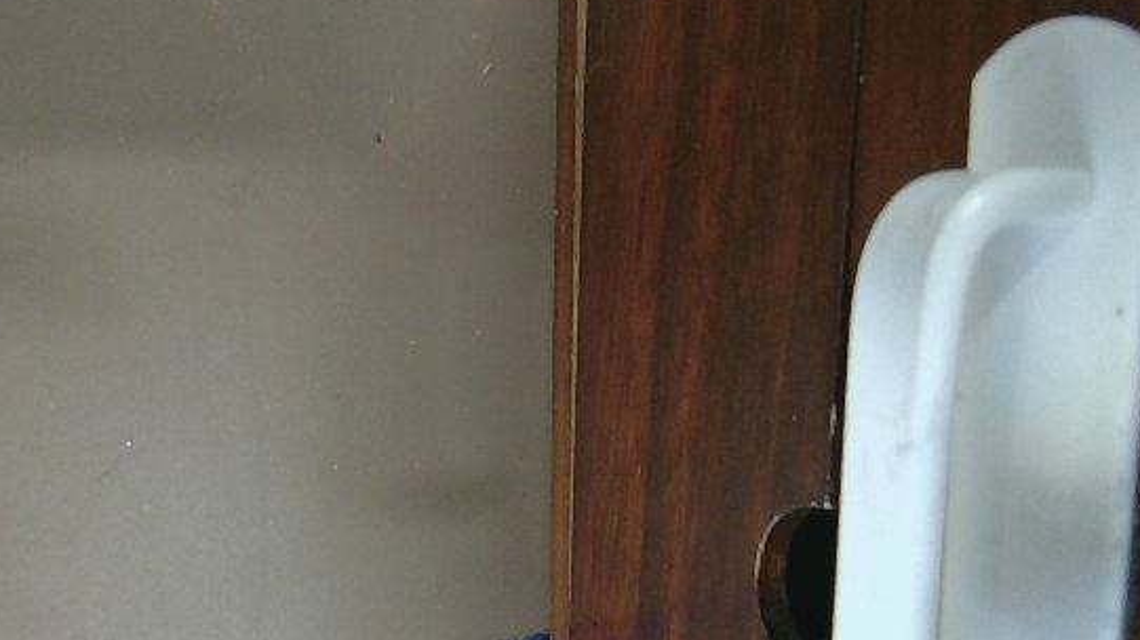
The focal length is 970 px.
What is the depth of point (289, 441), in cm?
25.5
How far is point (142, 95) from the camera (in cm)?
22.7
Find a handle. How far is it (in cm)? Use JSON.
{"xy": [1006, 274], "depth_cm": 14.3}
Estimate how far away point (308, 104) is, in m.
0.245
